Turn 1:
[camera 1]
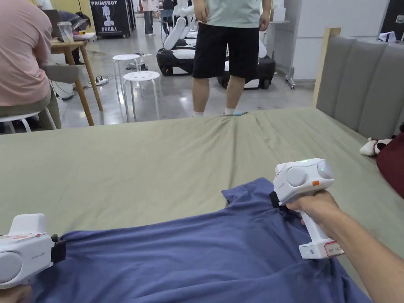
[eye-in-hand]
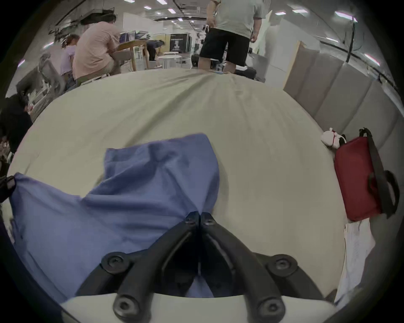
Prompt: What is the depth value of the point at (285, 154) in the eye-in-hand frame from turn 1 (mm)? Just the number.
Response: 197

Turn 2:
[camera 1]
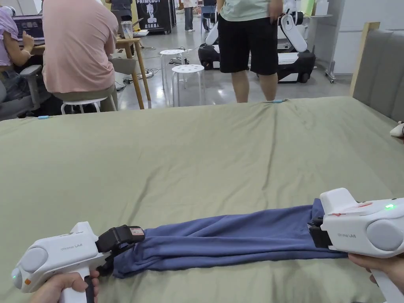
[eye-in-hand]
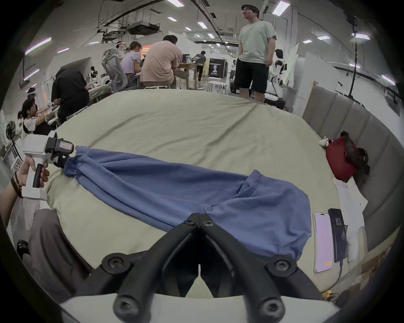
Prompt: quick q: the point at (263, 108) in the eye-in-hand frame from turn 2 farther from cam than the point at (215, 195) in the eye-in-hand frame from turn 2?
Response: yes

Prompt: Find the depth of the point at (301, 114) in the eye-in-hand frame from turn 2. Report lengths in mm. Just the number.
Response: 2102

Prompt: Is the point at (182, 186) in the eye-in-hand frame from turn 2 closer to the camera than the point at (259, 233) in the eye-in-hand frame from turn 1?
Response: no

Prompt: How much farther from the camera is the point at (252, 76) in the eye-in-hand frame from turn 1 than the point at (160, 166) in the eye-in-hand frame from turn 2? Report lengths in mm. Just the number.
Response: 1658

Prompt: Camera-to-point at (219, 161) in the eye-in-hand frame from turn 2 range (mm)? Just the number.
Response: 301

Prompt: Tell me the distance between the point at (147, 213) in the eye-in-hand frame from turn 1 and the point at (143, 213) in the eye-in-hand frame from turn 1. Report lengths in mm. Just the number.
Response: 4

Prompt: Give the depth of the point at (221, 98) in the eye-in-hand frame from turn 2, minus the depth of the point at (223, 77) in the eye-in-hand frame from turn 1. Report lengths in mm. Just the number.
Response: 304

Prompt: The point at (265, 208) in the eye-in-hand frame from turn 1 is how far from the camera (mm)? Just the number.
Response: 134

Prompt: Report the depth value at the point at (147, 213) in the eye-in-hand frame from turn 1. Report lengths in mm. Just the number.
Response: 110

